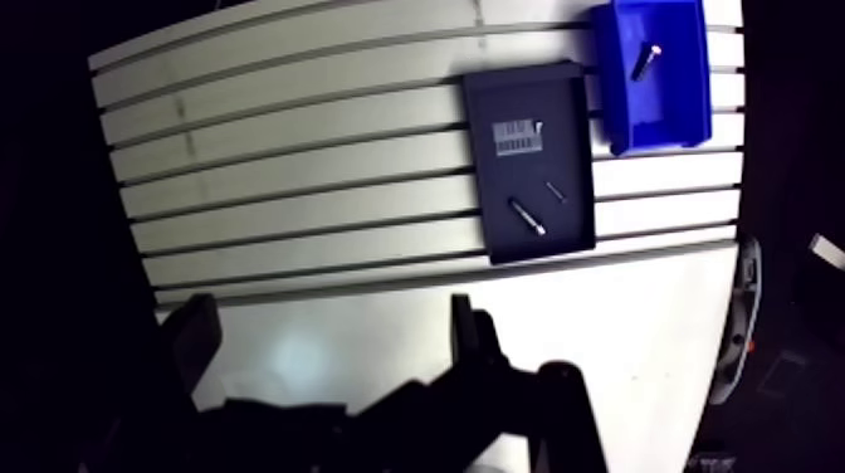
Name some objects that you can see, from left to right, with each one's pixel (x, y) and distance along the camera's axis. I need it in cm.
1. black plastic tray: [530, 136]; 49.8 cm
2. blue plastic bin: [670, 106]; 47.7 cm

